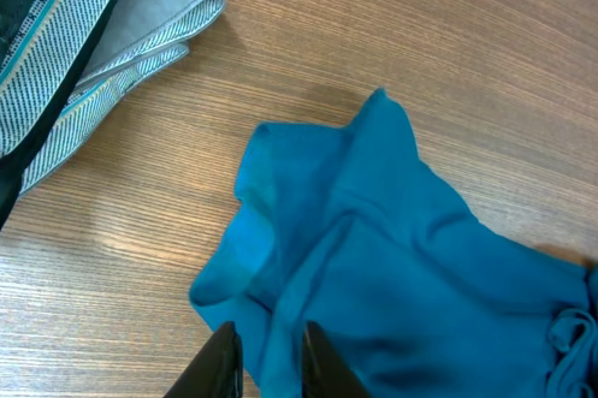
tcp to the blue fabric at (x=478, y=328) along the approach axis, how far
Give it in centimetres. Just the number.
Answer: 16.9
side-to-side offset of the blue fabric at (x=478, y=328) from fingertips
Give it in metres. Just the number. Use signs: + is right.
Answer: +0.167
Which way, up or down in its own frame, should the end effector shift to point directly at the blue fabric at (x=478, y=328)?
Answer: down
